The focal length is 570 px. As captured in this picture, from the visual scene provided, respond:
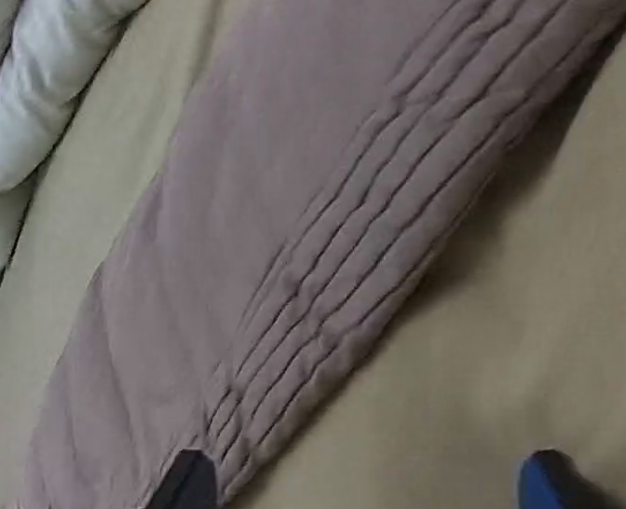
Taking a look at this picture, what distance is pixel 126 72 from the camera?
411 mm

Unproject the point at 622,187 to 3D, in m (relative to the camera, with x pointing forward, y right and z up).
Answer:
(0.096, 0.058, 0.014)

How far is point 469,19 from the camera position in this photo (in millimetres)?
115

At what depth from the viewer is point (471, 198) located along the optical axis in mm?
116

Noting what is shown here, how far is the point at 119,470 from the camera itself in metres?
0.226

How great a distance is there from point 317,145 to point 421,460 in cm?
8.3

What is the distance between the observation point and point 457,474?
0.117m

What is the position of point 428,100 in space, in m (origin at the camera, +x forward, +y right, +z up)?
(0.122, 0.025, 0.034)

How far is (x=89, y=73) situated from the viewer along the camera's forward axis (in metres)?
0.491

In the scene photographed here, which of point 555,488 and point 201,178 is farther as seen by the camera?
point 201,178

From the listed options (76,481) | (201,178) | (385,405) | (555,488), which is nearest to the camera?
(555,488)

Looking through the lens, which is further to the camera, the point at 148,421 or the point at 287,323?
the point at 148,421

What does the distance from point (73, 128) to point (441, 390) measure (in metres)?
0.515

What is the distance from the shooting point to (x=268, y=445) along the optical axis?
0.160 m

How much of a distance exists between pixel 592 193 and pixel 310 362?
83 millimetres

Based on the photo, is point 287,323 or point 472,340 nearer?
point 472,340

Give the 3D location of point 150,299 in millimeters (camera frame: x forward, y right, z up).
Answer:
(212, -62, -16)

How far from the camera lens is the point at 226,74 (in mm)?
186

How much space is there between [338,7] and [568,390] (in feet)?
0.373

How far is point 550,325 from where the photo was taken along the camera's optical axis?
0.346 ft

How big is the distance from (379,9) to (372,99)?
2.5cm

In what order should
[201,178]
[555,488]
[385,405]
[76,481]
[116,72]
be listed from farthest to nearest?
[116,72]
[76,481]
[201,178]
[385,405]
[555,488]

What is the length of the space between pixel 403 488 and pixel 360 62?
0.105 meters
